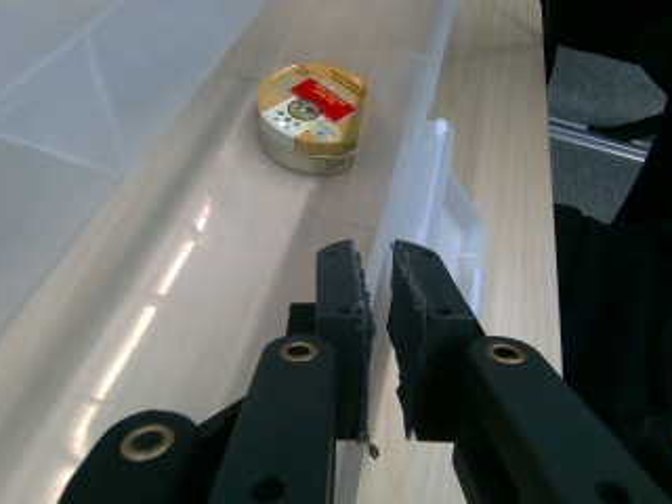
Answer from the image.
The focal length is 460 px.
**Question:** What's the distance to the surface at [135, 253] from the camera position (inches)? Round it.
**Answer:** 9in

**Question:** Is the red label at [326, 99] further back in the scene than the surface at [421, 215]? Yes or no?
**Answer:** yes

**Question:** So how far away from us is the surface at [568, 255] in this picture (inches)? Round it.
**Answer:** 14in

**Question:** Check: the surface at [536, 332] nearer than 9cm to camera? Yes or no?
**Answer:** no

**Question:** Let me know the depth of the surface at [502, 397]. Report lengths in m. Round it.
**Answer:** 0.06m

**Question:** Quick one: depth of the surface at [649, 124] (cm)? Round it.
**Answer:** 123cm

